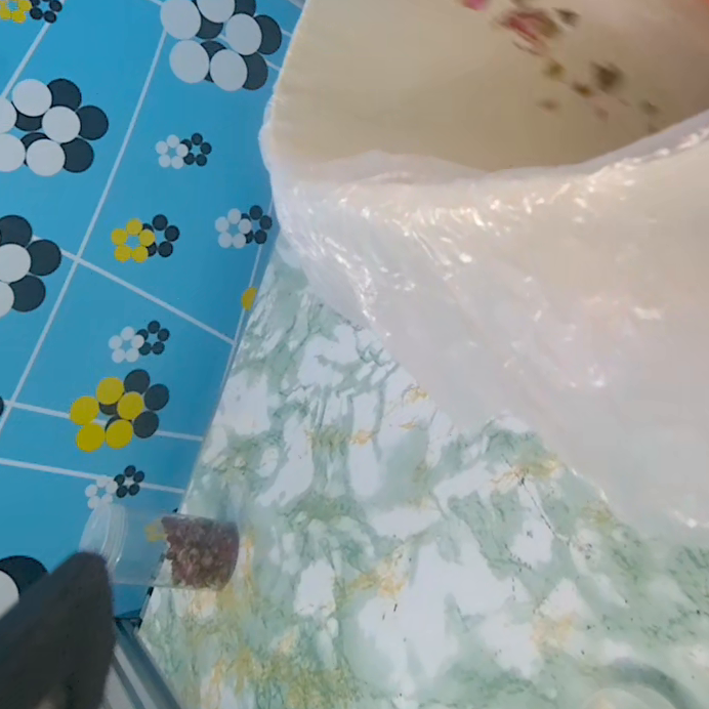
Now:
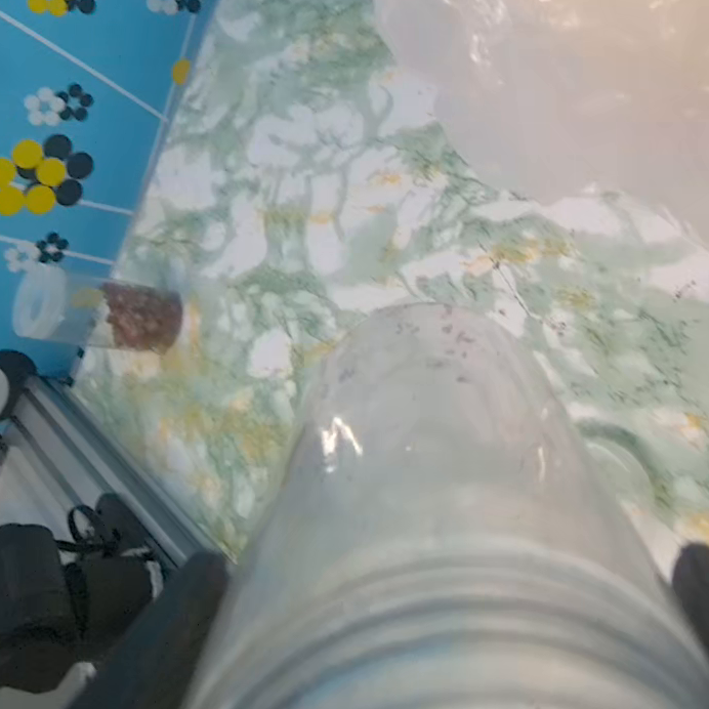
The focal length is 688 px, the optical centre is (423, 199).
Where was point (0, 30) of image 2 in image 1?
[90, 280]
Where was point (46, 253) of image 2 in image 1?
[124, 487]
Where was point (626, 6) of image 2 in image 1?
[434, 277]
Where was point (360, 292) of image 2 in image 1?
[396, 516]
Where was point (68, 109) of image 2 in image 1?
[147, 344]
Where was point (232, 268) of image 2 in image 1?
[283, 495]
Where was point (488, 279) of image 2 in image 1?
[514, 496]
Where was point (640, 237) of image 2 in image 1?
hidden
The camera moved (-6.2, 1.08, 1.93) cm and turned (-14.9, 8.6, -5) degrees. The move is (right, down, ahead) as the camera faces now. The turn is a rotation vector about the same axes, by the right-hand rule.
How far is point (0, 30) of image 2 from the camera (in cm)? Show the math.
In image 1: (90, 280)
Lens distortion: small, but non-square pixels can throw off triangulation
Depth ≈ 65.8 cm
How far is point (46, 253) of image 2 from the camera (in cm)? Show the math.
In image 1: (124, 487)
Lens distortion: small, but non-square pixels can throw off triangulation
Depth ≈ 73.6 cm
